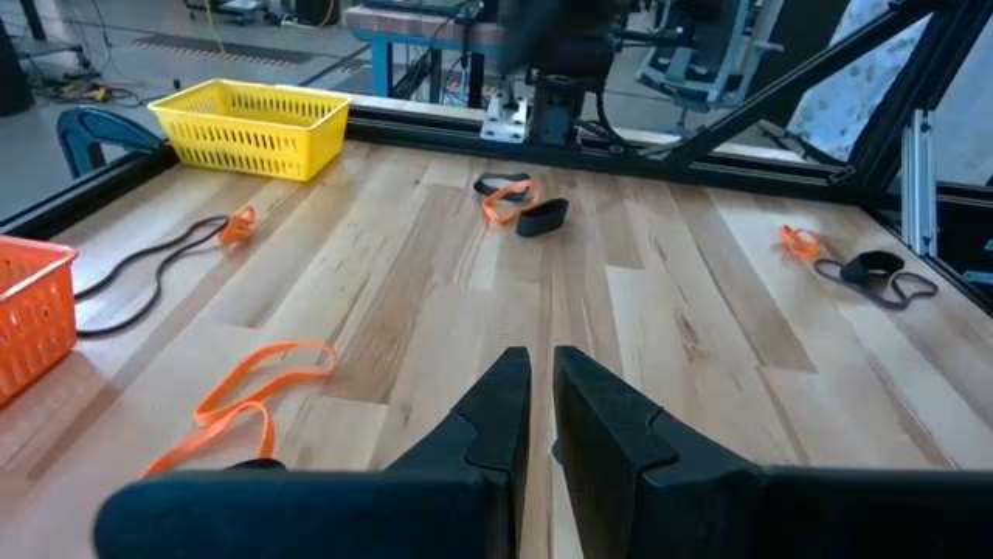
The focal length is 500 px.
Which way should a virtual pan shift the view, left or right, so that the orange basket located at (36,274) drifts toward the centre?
left

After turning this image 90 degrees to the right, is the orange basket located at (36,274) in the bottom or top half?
top

